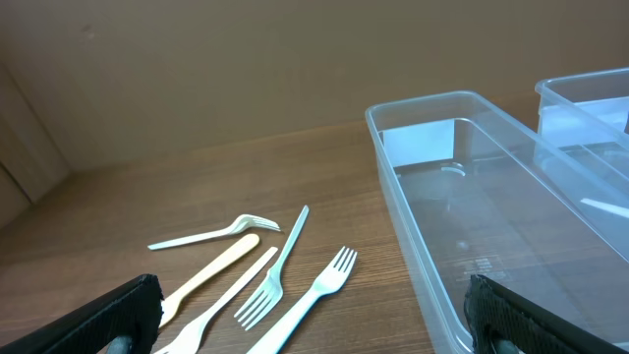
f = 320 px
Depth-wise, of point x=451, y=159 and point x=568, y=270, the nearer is point x=568, y=270.
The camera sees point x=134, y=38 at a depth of 52.3 cm.
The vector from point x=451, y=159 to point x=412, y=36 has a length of 23.9 cm.
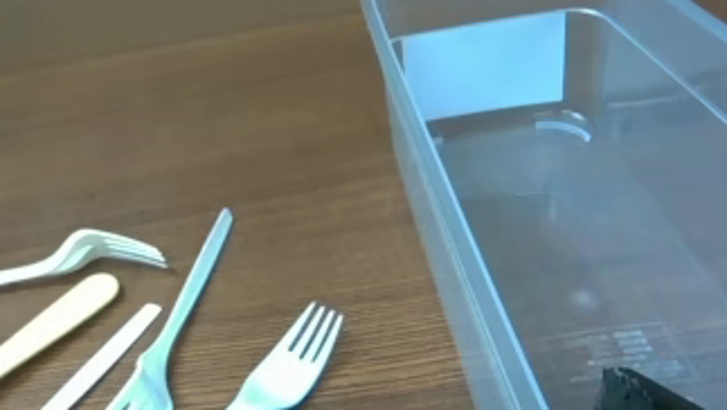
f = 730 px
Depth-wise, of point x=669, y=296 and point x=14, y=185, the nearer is point x=669, y=296.
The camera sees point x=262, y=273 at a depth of 36.3 cm.
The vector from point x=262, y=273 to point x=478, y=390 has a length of 12.6 cm.
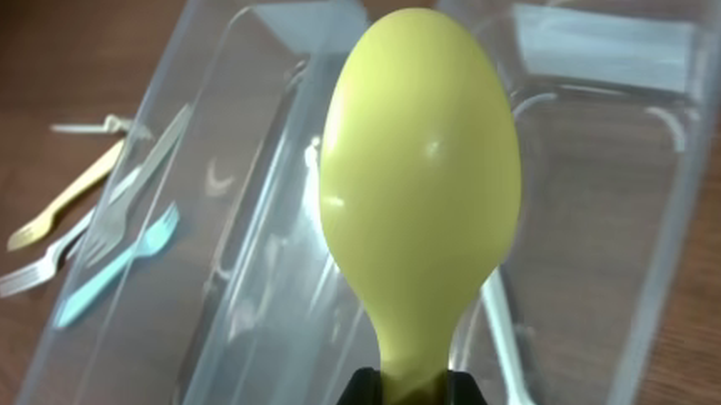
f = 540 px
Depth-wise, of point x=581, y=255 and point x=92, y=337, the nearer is point x=581, y=255.
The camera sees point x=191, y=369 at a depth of 39.6 cm.
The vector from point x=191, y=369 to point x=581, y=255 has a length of 27.9 cm.
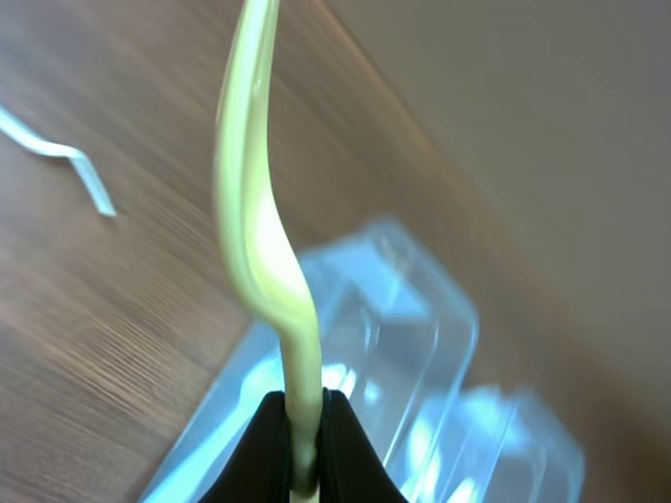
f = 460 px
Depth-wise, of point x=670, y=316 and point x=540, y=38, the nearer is point x=540, y=38.
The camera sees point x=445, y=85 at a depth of 43.9 cm.
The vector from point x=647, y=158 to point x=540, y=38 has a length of 14.3 cm.
